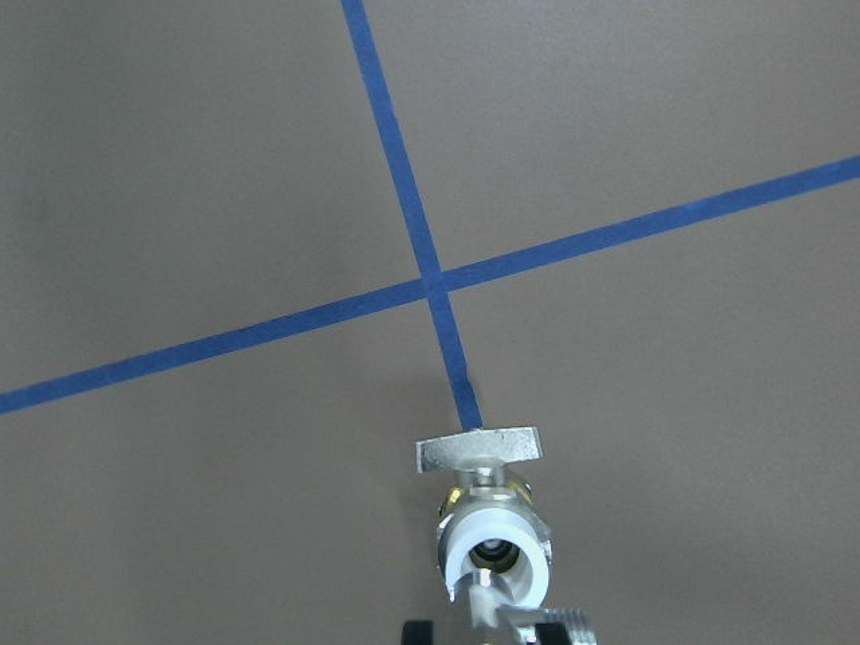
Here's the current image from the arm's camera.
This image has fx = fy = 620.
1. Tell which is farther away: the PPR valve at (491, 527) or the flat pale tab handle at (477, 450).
The flat pale tab handle
